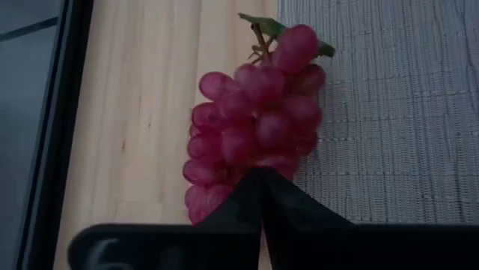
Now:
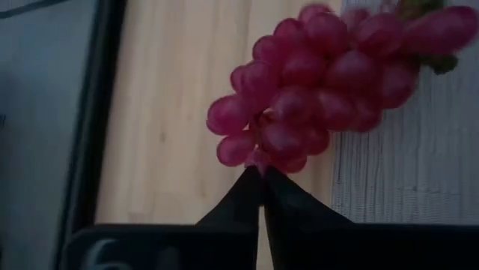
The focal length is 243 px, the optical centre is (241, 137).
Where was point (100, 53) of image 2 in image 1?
[65, 70]
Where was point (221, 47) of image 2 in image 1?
[177, 58]
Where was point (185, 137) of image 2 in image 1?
[146, 144]
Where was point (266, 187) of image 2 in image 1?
on the gripper
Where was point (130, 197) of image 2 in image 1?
[94, 207]
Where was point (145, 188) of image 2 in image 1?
[108, 196]
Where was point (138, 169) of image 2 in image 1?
[102, 178]
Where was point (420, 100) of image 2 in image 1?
[346, 94]
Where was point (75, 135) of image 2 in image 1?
[39, 149]
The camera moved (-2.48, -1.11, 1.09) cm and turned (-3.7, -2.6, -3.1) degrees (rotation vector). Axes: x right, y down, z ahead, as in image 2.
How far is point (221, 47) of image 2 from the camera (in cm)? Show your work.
Match in image 1: (177, 58)
Lens distortion: small
With the camera's turn undone = (177, 58) rotated by (3.7, 2.6, 3.1) degrees = (192, 38)
Parallax in x = 192 - 221 = -29 px
Pixels from centre = 192 - 241 = -49 px
Depth = (focal length * move right - pixels from centre * move ahead) / parallax = (243 * (-2.48) - (-49) * 1.09) / (-29) = (-602.64 - (-53.41)) / (-29) = -549.23 / (-29) = 18.9 cm
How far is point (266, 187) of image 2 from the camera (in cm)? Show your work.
Match in image 1: it moves with the camera, so can't triangulate
Depth: about 8.9 cm
